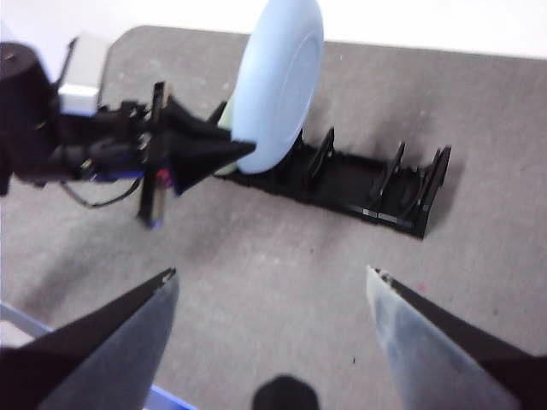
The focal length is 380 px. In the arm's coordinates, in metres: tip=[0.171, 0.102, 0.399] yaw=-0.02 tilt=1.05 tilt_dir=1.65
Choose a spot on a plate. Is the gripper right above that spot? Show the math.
Plate: pixel (278, 81)
Where the gripper would land: below the image
Offset right in the image ≈ -0.019 m
Offset up in the image ≈ 0.266 m
Image right, in the arm's axes = (cos(yaw), sin(yaw)) = (cos(-0.02), sin(-0.02)) = (1.000, -0.020)
Image up, in the arm's axes = (-sin(yaw), cos(yaw)) = (0.020, 1.000)
Move = offset right × image right + offset up × image up = -0.019 × (1.000, -0.020) + 0.266 × (0.020, 1.000) = (-0.014, 0.266) m
New position = tip + move = (0.171, 0.102) + (-0.014, 0.266) = (0.157, 0.368) m
Length of the move = √((-0.014)² + 0.266²) = 0.266 m
Lined up (within 0.02 m)? 0.266 ≥ 0.02, so no
